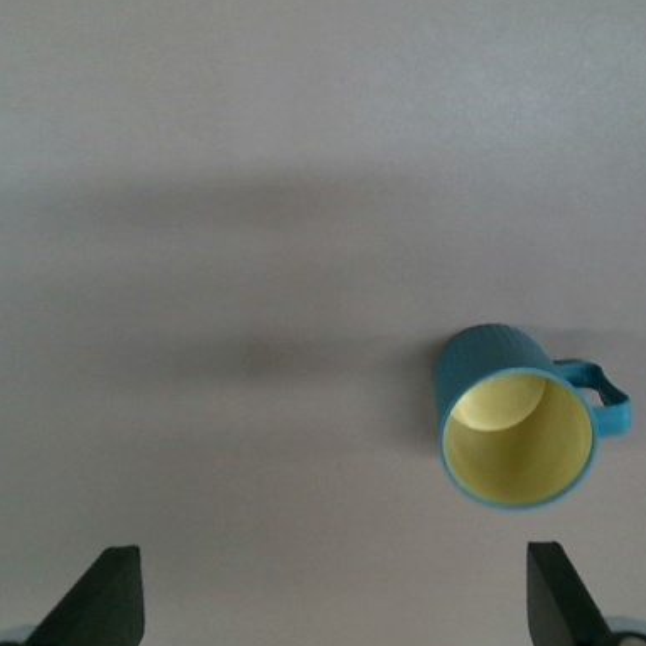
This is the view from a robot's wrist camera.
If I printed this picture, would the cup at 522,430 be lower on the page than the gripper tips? No.
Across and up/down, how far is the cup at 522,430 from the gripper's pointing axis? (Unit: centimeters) Move the gripper 10.6 cm right and 4.4 cm down.
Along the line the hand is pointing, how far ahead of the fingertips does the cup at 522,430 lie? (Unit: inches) 10.0 in or so.
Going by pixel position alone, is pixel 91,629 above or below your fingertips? In the image, pixel 91,629 is below the fingertips.
